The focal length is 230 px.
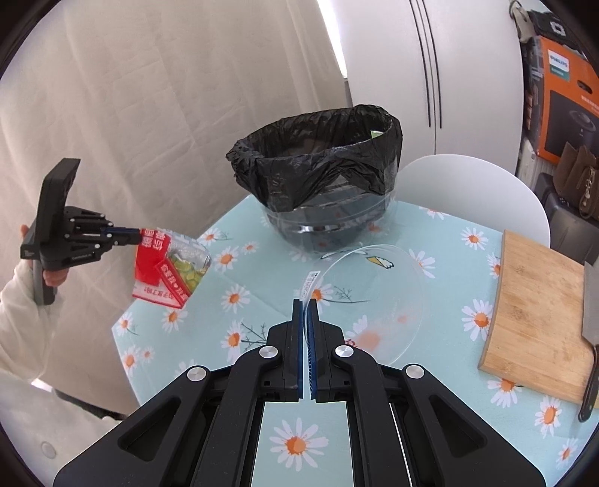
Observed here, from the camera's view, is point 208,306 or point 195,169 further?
point 195,169

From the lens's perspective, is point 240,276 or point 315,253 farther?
point 240,276

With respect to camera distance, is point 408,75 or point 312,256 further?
point 408,75

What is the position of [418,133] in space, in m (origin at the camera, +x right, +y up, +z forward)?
(0.667, 0.648, 1.042)

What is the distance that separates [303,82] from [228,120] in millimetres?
436

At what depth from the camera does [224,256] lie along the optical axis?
1.469 feet

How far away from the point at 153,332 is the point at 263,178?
34.4 cm

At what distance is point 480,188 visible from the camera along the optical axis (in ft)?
1.17

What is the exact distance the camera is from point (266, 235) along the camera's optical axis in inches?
18.06

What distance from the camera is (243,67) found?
62.3 centimetres

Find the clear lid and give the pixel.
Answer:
(371,300)

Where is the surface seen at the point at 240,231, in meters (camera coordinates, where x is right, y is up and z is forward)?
(-0.126, 0.039, 0.492)

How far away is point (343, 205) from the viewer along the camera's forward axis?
276 millimetres

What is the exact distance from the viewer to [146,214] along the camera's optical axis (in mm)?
576

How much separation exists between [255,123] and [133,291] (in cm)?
73.2

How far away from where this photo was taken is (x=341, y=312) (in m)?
0.30

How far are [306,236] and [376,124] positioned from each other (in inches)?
8.81

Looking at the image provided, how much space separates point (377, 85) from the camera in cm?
98.5
